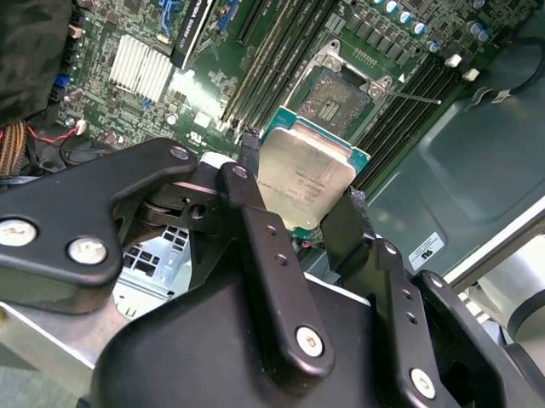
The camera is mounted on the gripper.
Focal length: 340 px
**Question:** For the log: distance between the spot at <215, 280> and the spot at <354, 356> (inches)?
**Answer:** 1.4 in.

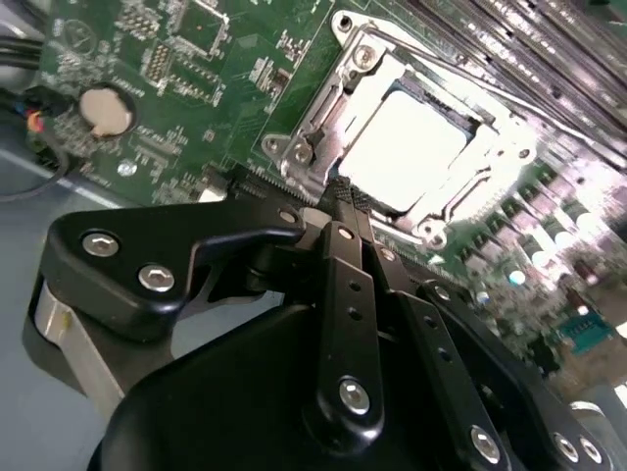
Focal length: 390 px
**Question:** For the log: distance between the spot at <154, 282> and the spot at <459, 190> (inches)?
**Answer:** 5.6 in.

